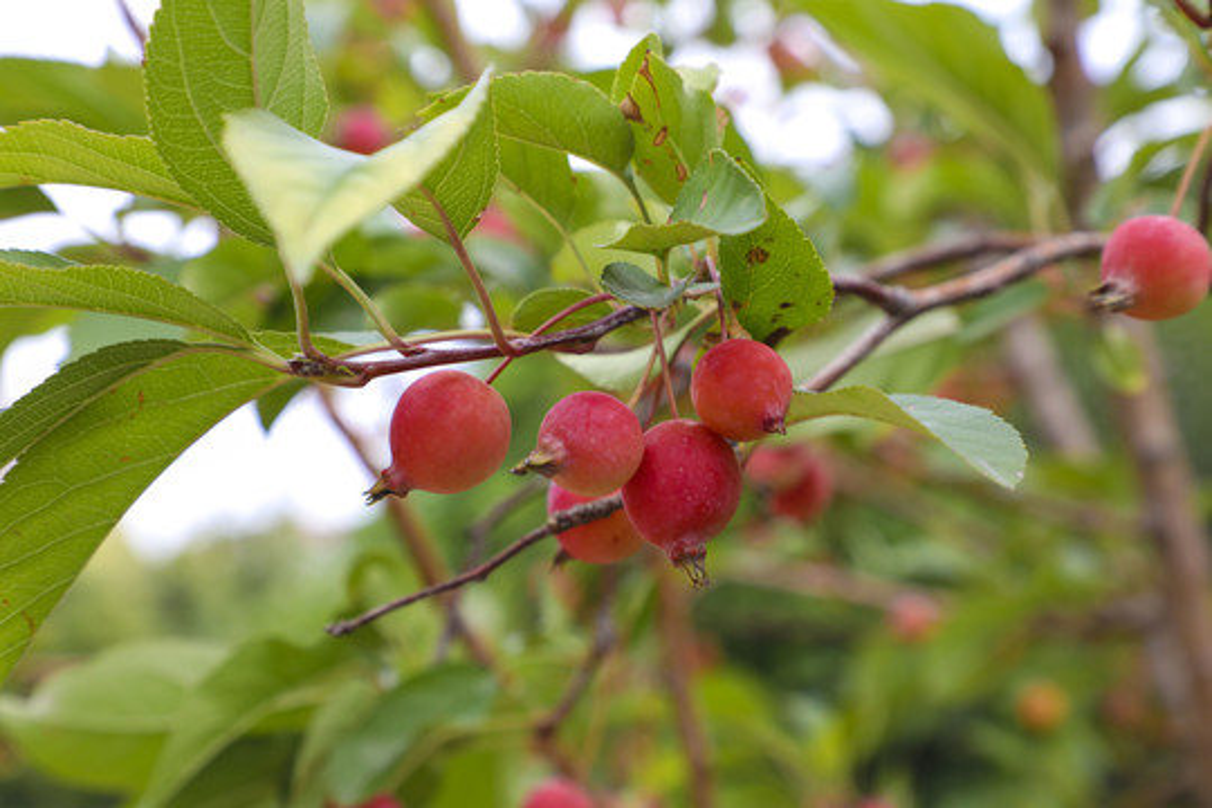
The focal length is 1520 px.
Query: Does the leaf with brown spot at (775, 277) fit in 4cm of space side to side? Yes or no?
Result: yes
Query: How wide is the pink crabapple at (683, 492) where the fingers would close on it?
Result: 2.0cm
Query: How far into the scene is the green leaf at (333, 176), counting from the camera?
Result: 20.9cm
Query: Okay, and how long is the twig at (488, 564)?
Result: 5.8cm
